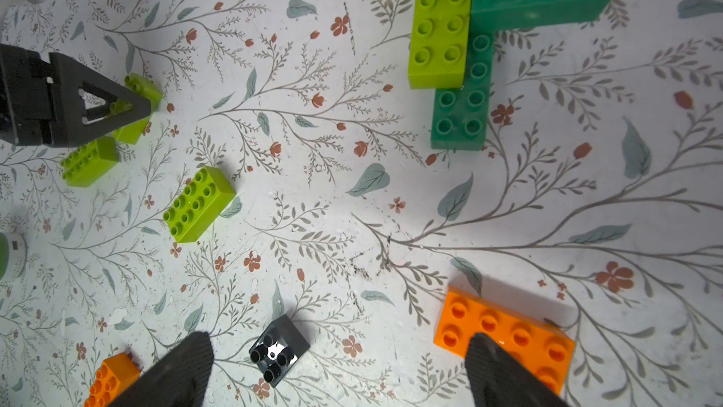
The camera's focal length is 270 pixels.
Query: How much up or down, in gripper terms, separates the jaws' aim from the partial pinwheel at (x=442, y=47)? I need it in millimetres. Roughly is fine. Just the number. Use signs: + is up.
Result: +92
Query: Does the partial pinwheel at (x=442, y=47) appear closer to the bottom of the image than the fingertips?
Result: no
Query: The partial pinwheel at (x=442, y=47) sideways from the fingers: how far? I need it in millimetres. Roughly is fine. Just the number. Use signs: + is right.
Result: +58
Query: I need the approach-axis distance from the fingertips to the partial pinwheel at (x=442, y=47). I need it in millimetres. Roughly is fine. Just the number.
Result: 112
